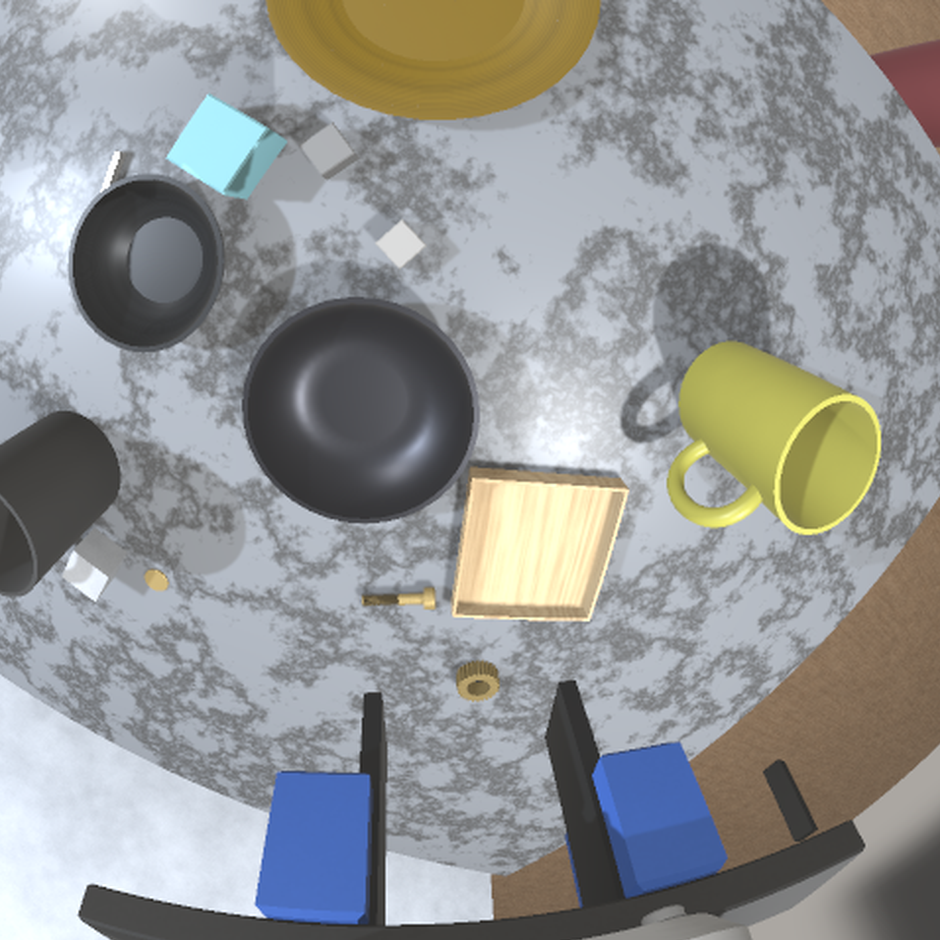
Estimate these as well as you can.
(1) Work out how the tool tip must move in its own frame to touch the cube located at (400, 244). In mm, please.
Solution: 12 mm to the left, 72 mm up, 204 mm forward
(2) How long is a straight line from the fingertips to the bowl located at (360, 410)? In mm, please.
Solution: 221 mm
(3) Q: lateral offset of the tray located at (535, 543) from the end effector's fingertips. In mm, please.
Solution: 74 mm to the right
(4) In the approach direction, what's the distance between the fingertips and the tray located at (535, 543)? In mm, please.
Solution: 213 mm
(5) To get my fingers lined up with the block located at (227, 148), which way and how far do I move sideways? In mm, please.
Solution: 91 mm to the left
